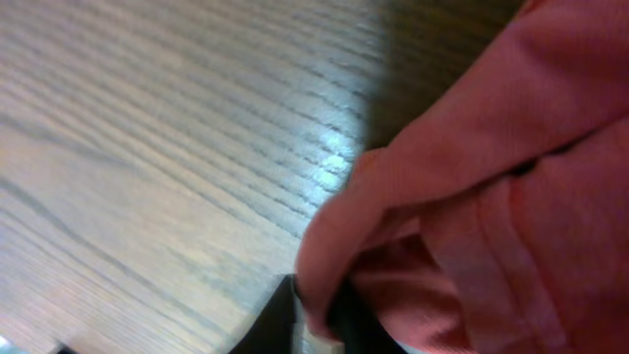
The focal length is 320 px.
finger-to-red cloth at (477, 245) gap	4.7 cm
